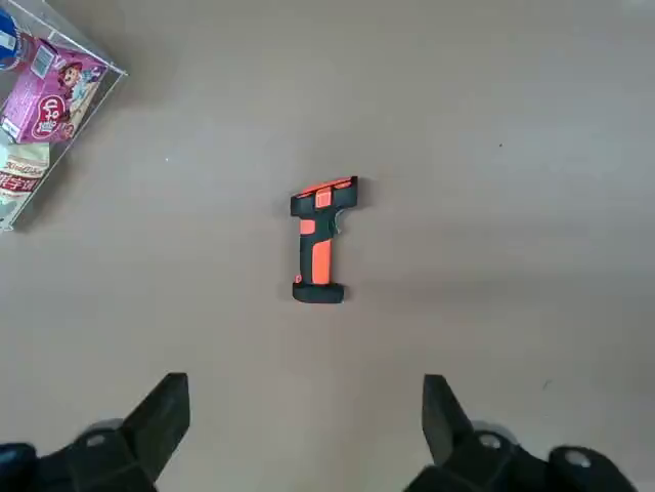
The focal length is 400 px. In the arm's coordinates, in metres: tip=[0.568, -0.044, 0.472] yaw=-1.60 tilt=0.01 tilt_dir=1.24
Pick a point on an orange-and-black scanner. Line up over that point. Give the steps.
Orange-and-black scanner: pixel (317, 204)
Going straight down, the gripper lands at: (331, 249)
Error right in the image ≈ -0.018 m
Error up in the image ≈ 0.066 m
Image right, in the arm's axes = (cos(yaw), sin(yaw)) = (cos(-1.60), sin(-1.60)) = (-0.029, -1.000)
Image up, in the arm's axes = (-sin(yaw), cos(yaw)) = (1.000, -0.029)
Move = error right * image right + error up * image up = -0.018 * (-0.029, -1.000) + 0.066 * (1.000, -0.029) = (0.067, 0.016) m
Goal = tip + move = (0.568, -0.044) + (0.067, 0.016) = (0.635, -0.028) m
Length of the move = sqrt(0.067^2 + 0.016^2) = 0.069 m
Already lined up (within 0.02 m)? 0.069 >= 0.02, so no
